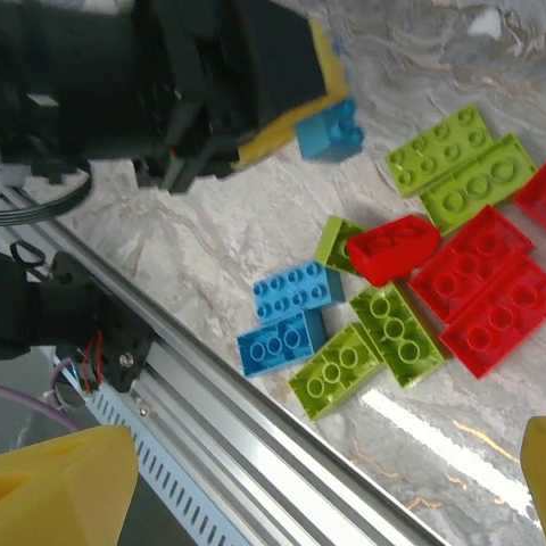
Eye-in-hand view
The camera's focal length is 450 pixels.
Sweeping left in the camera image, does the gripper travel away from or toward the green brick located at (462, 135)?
Away from
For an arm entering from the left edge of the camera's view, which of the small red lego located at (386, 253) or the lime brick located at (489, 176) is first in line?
The small red lego
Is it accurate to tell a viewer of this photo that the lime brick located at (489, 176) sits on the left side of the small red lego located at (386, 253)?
No
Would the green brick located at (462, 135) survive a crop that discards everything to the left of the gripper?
Yes
